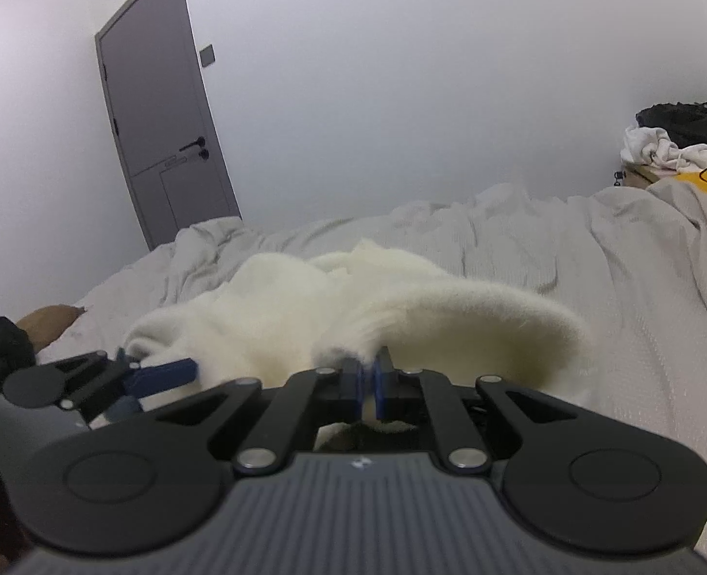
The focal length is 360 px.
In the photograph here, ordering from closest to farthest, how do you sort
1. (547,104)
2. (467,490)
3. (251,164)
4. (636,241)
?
(467,490)
(636,241)
(547,104)
(251,164)

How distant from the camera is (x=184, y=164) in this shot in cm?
164.1

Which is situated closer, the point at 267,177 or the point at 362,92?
the point at 362,92

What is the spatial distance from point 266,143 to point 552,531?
153.5 cm

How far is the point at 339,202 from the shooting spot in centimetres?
137.0

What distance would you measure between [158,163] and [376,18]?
138.2 cm

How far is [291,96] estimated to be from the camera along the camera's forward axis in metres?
1.233

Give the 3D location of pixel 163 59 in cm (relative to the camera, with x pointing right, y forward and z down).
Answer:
(-96.3, 137.3, -111.7)

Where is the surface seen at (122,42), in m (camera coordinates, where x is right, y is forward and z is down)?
(-1.334, 1.401, -1.366)

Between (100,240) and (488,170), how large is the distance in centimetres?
205.0

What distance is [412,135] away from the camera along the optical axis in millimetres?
1114

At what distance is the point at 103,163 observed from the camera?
172.1 centimetres

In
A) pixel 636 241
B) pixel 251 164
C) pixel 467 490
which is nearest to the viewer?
pixel 467 490

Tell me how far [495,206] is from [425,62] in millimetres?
644

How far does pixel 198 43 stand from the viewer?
1256 mm

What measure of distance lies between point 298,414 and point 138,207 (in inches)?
92.79

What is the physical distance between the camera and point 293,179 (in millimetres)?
1418

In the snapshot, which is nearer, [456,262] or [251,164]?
[456,262]

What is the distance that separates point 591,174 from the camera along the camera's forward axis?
3.018 ft

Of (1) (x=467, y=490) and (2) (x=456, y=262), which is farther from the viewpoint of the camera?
(2) (x=456, y=262)

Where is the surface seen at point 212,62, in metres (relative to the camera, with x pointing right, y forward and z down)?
(-0.622, 1.279, -0.967)

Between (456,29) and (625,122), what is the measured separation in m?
0.592

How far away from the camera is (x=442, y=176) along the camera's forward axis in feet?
3.735
